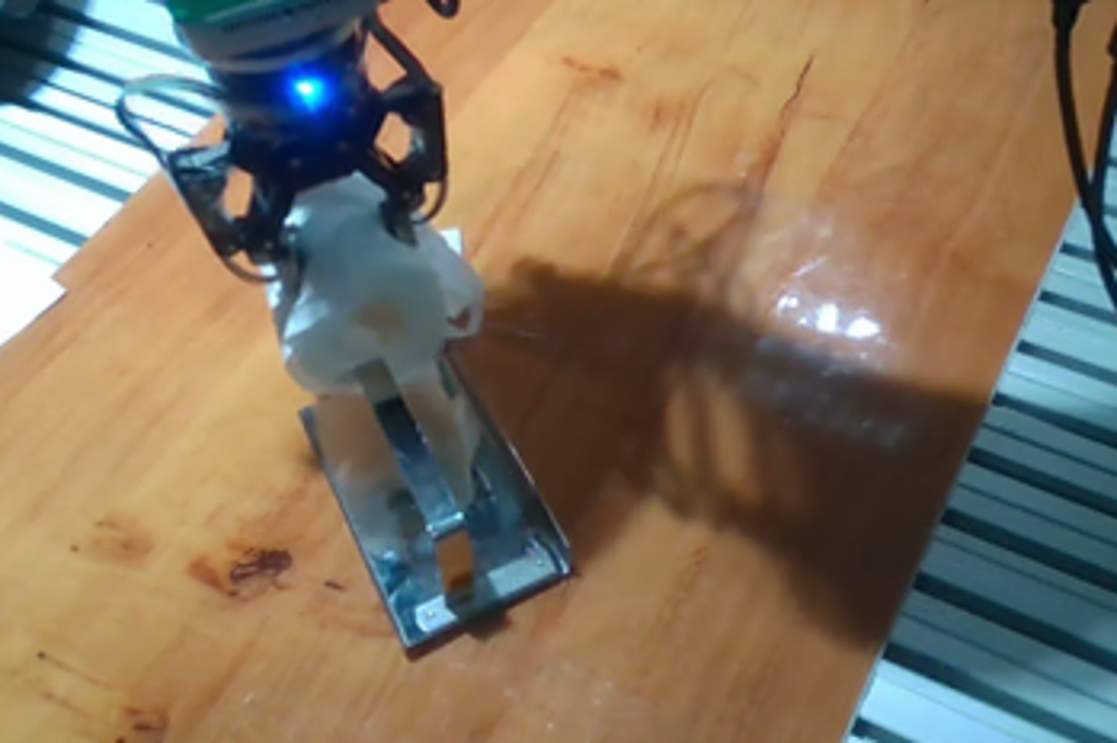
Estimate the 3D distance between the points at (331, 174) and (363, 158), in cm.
2.0
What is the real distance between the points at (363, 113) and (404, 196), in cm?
6.3
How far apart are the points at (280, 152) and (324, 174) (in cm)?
3.0
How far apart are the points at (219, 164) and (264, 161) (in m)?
0.02
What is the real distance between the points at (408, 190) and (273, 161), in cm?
7.9
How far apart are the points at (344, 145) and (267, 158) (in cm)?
3.9
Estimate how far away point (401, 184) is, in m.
0.81
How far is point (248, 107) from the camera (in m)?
0.71
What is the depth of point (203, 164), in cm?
74.9
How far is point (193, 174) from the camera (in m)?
0.75
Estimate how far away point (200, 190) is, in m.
0.75
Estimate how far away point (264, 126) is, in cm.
72.0
